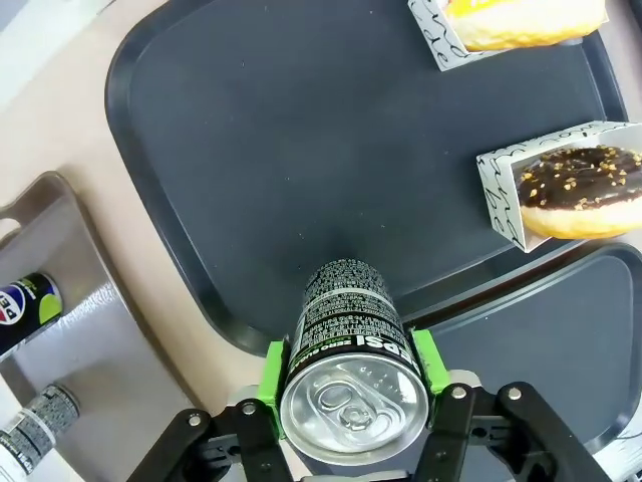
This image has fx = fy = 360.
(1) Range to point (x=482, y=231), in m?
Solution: 0.229 metres
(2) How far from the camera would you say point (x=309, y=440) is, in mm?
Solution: 110 millimetres
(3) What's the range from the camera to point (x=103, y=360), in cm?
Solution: 29.1 centimetres
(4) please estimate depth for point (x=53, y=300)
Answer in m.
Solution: 0.260 metres
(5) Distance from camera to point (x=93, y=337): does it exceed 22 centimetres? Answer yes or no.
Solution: Yes
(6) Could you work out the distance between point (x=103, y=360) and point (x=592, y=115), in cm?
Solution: 45.7 centimetres
